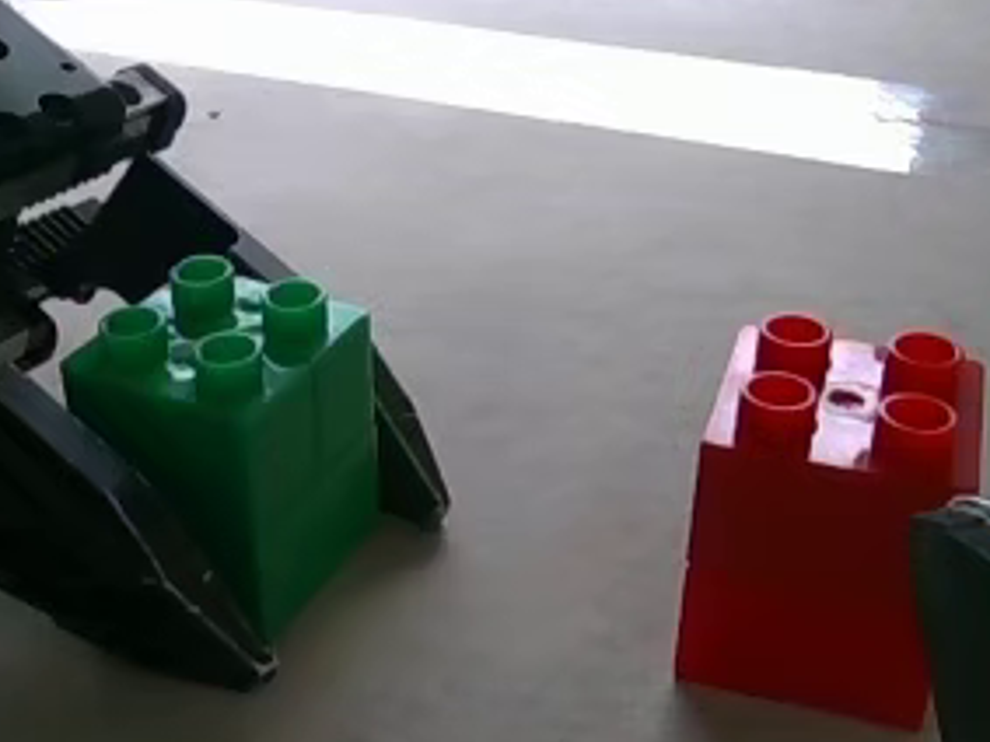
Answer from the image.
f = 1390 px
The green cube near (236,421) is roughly 3.7cm across.
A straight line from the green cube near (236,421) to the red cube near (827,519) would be 7.3cm long.
